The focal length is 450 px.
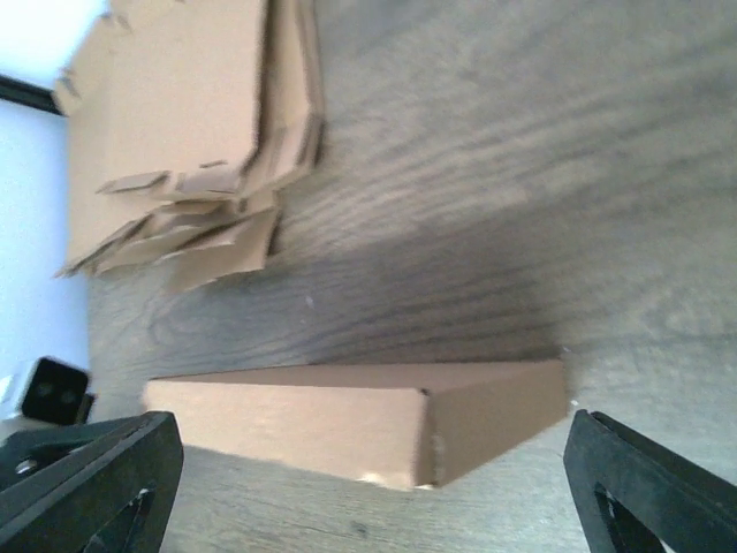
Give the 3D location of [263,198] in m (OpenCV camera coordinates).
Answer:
(-0.094, -0.070, 0.408)

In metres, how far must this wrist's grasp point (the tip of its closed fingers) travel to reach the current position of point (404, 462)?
0.049

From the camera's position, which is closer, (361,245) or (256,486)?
(361,245)

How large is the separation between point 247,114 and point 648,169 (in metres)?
0.328

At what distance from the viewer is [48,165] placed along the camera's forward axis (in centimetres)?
76.4

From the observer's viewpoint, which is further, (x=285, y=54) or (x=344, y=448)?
(x=285, y=54)

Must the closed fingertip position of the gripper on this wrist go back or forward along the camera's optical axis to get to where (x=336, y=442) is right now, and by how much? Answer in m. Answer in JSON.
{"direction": "forward", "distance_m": 0.063}

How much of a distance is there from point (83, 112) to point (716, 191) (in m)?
0.836

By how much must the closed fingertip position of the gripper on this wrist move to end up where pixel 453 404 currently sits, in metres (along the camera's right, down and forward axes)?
(0.027, 0.009, 0.055)

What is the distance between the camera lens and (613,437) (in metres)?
0.079

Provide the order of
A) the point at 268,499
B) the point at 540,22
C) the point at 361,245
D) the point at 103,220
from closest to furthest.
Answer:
1. the point at 540,22
2. the point at 361,245
3. the point at 268,499
4. the point at 103,220

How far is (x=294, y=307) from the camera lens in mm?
384

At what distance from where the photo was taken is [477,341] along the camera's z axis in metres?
0.274

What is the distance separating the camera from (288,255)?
0.393 m

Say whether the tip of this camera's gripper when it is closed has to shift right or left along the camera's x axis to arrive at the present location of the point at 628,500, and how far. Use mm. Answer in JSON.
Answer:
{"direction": "right", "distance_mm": 42}

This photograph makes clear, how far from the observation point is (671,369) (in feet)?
0.688

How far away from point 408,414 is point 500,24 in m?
0.248

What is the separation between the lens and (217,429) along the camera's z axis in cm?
20.6

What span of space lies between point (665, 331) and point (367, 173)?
0.707ft

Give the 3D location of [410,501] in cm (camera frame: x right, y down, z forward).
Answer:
(3.0, 15.1, 29.9)

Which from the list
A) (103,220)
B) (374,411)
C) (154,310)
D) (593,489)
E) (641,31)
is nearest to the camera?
(593,489)

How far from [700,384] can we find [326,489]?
0.263 metres

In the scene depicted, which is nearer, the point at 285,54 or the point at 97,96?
the point at 285,54

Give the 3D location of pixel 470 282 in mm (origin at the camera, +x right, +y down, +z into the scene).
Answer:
(65, 4, 279)

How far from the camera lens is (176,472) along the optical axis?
9.6 centimetres

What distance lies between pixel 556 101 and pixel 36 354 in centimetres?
78.6

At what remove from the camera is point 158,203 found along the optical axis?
52.8 centimetres
